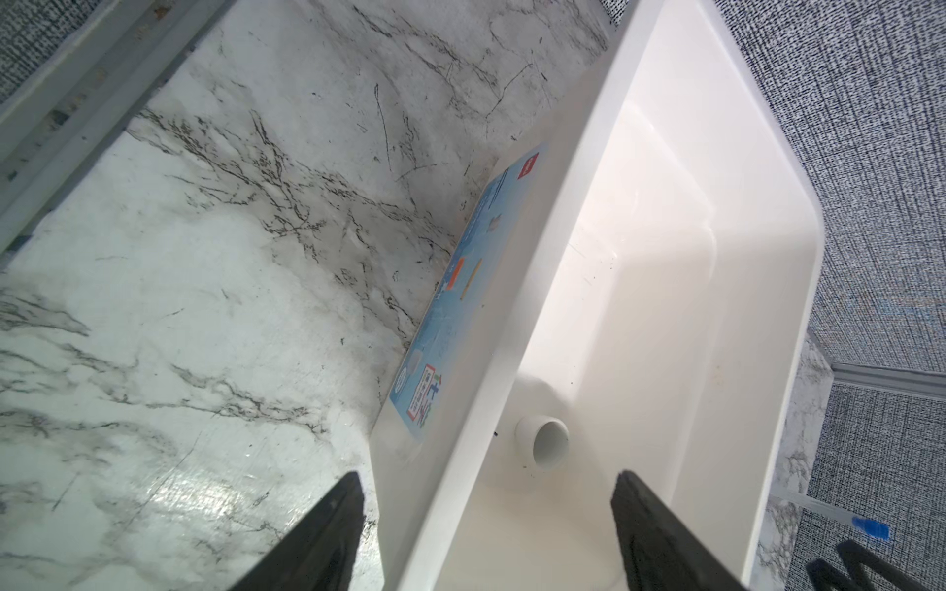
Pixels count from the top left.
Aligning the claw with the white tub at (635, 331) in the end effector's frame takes 15.3 cm right and 8.4 cm down.
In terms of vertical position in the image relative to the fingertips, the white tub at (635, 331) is further up.
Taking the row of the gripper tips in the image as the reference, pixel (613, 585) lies below it.
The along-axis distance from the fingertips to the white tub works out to 22.2 cm.
